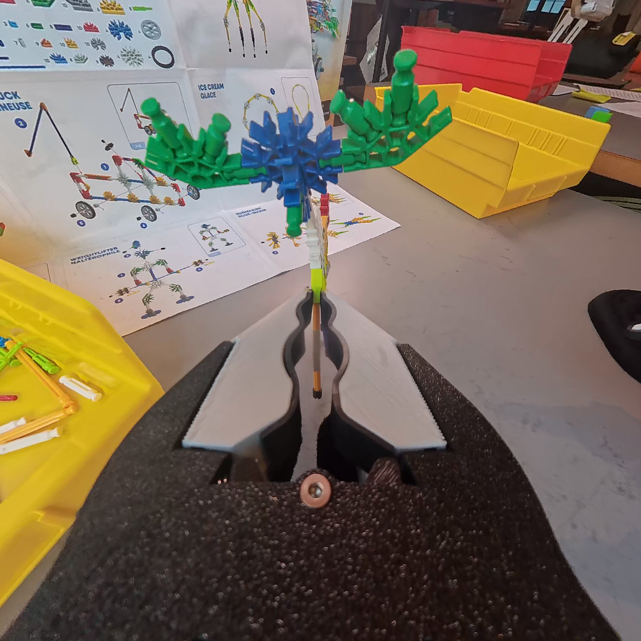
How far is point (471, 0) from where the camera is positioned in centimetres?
216.8

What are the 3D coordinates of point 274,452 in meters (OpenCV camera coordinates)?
(-0.012, 0.035, 0.070)

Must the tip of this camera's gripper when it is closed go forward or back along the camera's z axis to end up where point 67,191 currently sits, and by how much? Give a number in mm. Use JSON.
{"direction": "forward", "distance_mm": 113}

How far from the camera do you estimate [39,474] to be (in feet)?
0.38

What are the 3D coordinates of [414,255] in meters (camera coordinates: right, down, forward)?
(0.114, -0.079, 0.327)

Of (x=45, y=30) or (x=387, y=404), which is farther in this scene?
(x=45, y=30)

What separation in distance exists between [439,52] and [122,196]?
2.151 feet

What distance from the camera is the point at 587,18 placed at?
68.2 cm

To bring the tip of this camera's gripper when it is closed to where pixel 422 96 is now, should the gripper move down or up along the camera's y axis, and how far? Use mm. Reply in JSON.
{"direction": "up", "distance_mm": 397}

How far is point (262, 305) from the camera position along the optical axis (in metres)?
0.26

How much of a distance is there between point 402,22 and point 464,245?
10.535 ft

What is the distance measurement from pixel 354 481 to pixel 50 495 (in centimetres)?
14.8

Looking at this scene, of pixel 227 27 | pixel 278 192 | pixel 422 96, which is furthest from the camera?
pixel 422 96

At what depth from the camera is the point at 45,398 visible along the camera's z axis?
0.610 feet

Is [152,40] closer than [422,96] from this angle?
Yes

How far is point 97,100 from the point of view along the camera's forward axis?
245mm

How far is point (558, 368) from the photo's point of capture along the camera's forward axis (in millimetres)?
232

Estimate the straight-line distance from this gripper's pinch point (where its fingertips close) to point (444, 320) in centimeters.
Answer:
16.3

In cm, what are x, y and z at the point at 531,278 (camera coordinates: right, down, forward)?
(24.4, -4.8, 31.1)

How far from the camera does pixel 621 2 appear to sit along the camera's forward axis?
3377mm

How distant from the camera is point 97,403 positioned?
185 mm

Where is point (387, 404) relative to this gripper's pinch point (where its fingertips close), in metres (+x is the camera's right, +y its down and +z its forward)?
(0.018, 0.038, -0.078)

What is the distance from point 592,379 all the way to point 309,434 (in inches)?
9.51

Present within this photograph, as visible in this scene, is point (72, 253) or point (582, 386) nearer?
point (582, 386)

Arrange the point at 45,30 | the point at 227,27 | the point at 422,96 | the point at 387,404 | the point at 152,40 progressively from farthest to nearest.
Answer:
the point at 422,96
the point at 227,27
the point at 152,40
the point at 45,30
the point at 387,404

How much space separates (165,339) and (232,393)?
0.605ft

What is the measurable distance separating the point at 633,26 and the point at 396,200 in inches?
237.41
